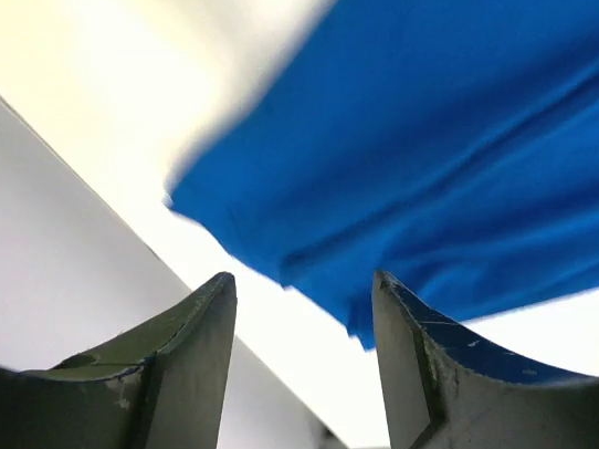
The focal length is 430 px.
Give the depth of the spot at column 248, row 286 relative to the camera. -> Roughly 12.4 inches.
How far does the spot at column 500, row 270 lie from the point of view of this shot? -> It's roughly 9.6 inches from the lens.
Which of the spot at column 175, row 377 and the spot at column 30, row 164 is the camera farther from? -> The farther one is the spot at column 30, row 164.
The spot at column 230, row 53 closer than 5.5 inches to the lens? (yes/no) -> no
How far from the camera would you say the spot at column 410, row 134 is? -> Roughly 8.4 inches from the viewpoint.
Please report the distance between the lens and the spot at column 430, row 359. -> Its depth is about 3.1 inches.
